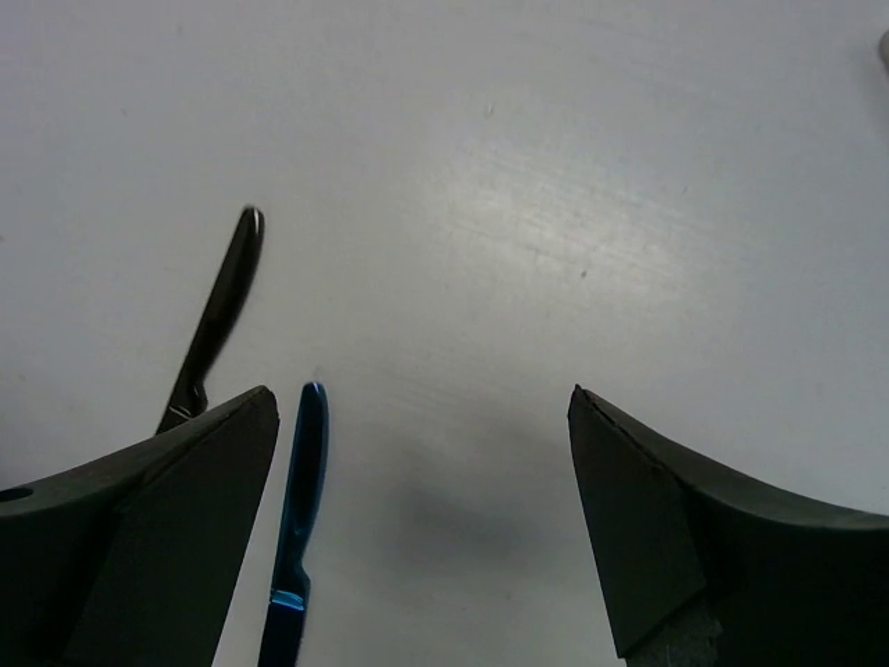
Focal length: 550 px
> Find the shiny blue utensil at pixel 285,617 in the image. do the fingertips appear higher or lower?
In the image, the fingertips appear higher than the shiny blue utensil at pixel 285,617.
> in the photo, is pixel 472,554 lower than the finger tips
Yes.
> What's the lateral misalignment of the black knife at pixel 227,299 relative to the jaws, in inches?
Just about 4.2 in left.
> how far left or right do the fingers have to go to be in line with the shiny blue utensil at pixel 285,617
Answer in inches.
Just about 3.0 in left.
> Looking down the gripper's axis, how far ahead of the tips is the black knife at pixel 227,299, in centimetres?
11.1 cm along the approach axis.
